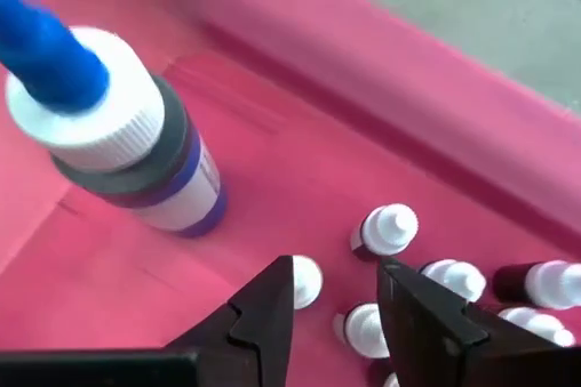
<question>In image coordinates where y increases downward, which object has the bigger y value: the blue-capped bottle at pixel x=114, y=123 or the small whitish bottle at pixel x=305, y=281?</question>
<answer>the small whitish bottle</answer>
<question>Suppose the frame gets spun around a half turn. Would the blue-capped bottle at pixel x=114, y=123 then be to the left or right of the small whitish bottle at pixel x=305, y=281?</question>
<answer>right</answer>
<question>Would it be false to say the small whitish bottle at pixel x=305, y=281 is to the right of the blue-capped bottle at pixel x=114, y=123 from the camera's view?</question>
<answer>no</answer>
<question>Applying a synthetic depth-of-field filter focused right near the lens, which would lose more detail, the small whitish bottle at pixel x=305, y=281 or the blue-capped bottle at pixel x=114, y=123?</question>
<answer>the small whitish bottle</answer>
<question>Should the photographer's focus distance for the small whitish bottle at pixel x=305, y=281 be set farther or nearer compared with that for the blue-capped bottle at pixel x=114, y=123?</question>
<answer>farther</answer>
